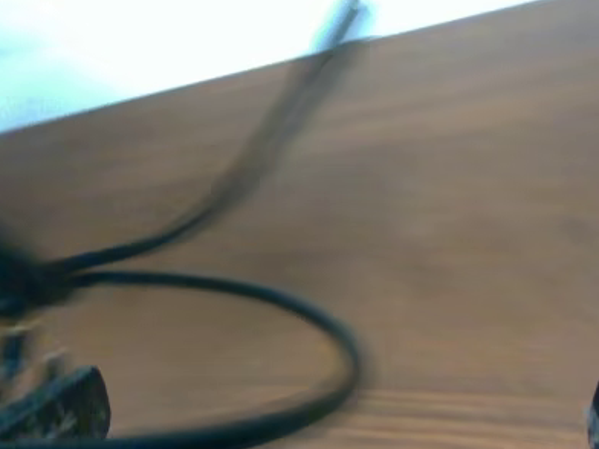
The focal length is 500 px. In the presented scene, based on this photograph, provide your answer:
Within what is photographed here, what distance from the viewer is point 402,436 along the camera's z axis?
1.180 feet

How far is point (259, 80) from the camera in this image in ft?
1.998

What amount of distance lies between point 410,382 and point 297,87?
13.89 inches

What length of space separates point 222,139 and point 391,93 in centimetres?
20.5

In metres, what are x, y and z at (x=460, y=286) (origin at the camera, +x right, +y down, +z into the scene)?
(0.130, 0.050, 0.387)

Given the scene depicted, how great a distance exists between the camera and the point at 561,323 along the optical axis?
1.122 feet

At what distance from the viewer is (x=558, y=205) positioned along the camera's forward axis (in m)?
0.379

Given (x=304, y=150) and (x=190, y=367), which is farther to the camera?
(x=304, y=150)

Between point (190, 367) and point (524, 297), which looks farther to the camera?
point (190, 367)

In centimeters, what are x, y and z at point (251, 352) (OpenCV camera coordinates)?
(-4.1, 11.3, 44.8)

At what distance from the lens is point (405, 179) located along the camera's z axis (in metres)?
0.455

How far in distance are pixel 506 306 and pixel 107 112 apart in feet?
1.947

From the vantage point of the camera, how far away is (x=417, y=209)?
43.4cm

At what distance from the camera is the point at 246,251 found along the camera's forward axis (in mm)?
501

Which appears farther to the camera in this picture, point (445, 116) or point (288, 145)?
point (288, 145)

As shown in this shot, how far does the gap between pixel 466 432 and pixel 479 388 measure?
1.26 inches

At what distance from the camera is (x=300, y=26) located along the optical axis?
559mm

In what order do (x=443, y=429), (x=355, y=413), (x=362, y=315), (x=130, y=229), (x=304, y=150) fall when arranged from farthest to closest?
(x=130, y=229) > (x=304, y=150) > (x=362, y=315) > (x=355, y=413) > (x=443, y=429)

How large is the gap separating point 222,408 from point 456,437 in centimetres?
20.0

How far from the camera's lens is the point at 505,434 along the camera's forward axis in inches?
12.94

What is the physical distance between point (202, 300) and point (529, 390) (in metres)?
0.308

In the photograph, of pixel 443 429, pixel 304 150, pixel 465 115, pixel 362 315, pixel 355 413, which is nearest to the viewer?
pixel 443 429

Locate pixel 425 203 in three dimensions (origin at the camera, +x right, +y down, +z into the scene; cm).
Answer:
(11.3, -1.8, 43.4)
